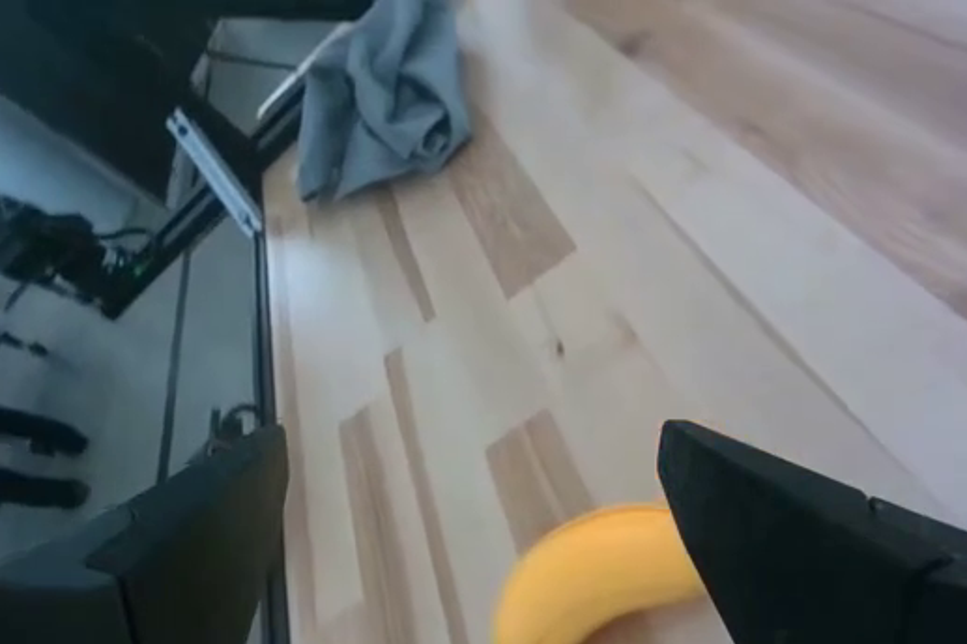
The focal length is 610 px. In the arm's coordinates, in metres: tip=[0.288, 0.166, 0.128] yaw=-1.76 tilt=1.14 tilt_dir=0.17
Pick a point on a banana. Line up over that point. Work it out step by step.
Banana: at (603, 573)
Spot straight below the gripper: (719, 608)
Offset right in the image ≈ -0.027 m
Offset up in the image ≈ 0.010 m
Image right, in the arm's axes = (cos(yaw), sin(yaw)) = (cos(-1.76), sin(-1.76)) = (-0.188, -0.982)
Image up, in the arm's axes = (-sin(yaw), cos(yaw)) = (0.982, -0.188)
Move = offset right * image right + offset up * image up = -0.027 * (-0.188, -0.982) + 0.010 * (0.982, -0.188) = (0.015, 0.025) m
New position = tip + move = (0.288, 0.166) + (0.015, 0.025) = (0.303, 0.191) m
Length of the move = sqrt(0.015^2 + 0.025^2) = 0.029 m
Already lined up (within 0.02 m)? 0.029 >= 0.02, so no
